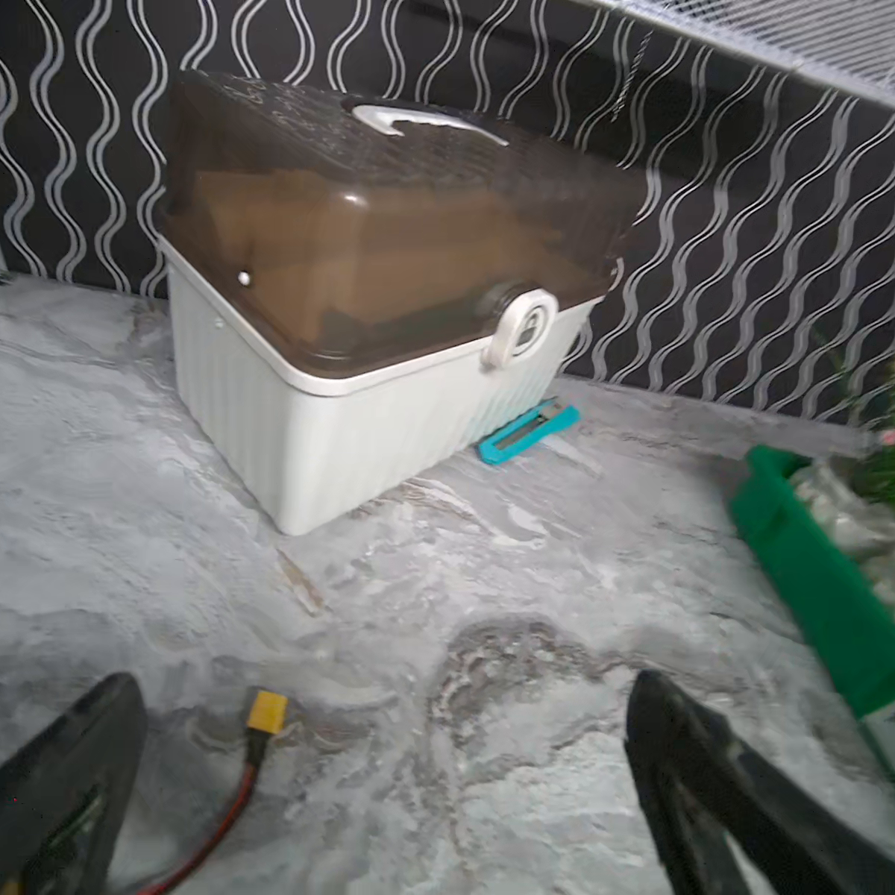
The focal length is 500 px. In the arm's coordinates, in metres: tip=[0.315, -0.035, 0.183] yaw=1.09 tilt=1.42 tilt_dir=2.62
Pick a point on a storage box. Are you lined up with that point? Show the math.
Storage box: pixel (386, 247)
Going straight down, the gripper lands: below the picture
Error right in the picture ~ -0.005 m
Error up in the picture ~ 0.181 m
Picture right, in the arm's axes = (cos(yaw), sin(yaw)) = (cos(1.09), sin(1.09)) = (0.462, 0.887)
Picture up, in the arm's axes = (-sin(yaw), cos(yaw)) = (-0.887, 0.462)
Move = error right * picture right + error up * picture up = -0.005 * (0.462, 0.887) + 0.181 * (-0.887, 0.462) = (-0.163, 0.079) m
Target = tip + move = (0.315, -0.035) + (-0.163, 0.079) = (0.152, 0.044) m
Distance to move = sqrt((-0.163)**2 + 0.079**2) = 0.181 m
Lined up (within 0.02 m)? 0.181 >= 0.02, so no
